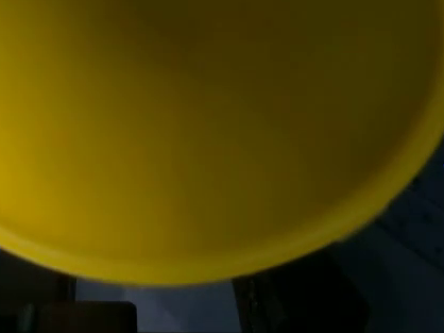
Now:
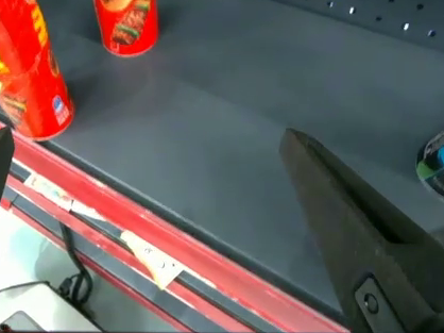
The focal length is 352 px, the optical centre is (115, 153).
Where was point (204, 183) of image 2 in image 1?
out of view
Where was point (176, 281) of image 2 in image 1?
out of view
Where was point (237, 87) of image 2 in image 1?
out of view
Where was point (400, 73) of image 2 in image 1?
out of view
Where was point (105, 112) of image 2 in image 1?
out of view
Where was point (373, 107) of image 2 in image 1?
out of view
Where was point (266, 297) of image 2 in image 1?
out of view
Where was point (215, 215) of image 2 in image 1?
out of view
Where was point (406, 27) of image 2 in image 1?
out of view
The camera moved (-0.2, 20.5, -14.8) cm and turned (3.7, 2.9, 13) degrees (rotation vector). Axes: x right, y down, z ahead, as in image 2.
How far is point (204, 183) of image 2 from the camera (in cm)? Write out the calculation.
Same point in image 1: out of view, so can't triangulate
Depth ≈ 30.7 cm
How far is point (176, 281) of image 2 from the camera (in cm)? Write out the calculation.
Same point in image 1: out of view, so can't triangulate
Depth ≈ 65.1 cm
